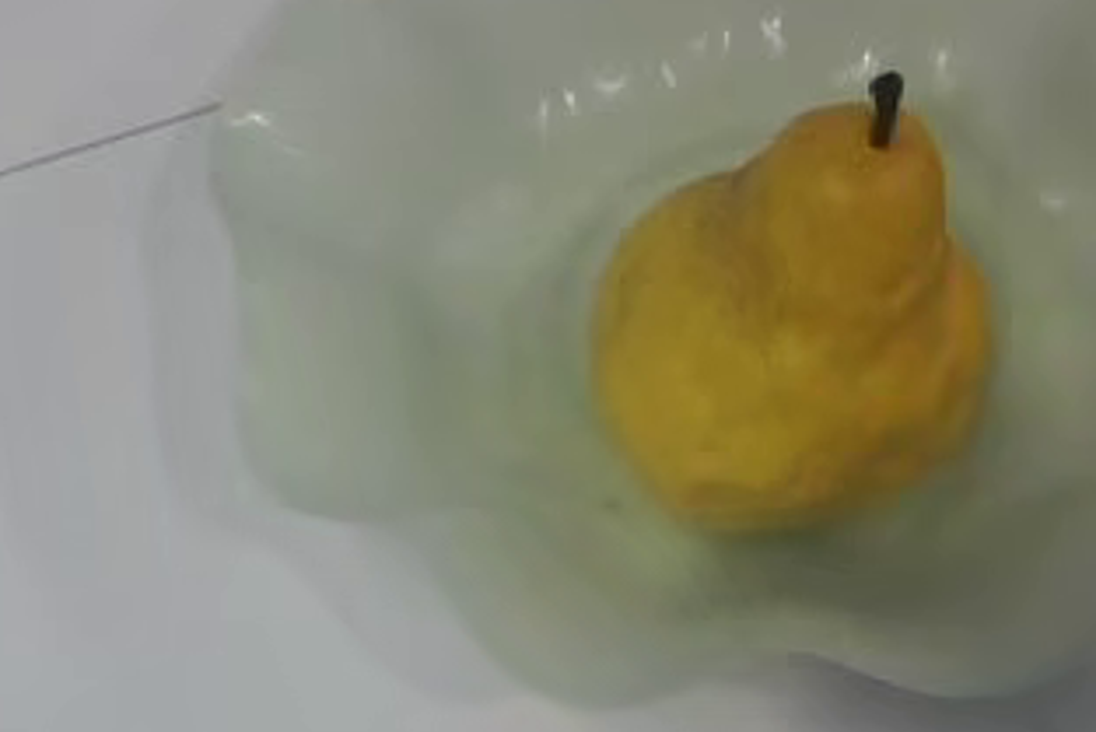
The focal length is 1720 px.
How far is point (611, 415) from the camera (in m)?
0.331
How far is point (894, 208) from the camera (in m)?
0.285
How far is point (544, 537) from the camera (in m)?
0.351
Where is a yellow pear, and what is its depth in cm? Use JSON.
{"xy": [789, 323], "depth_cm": 30.0}
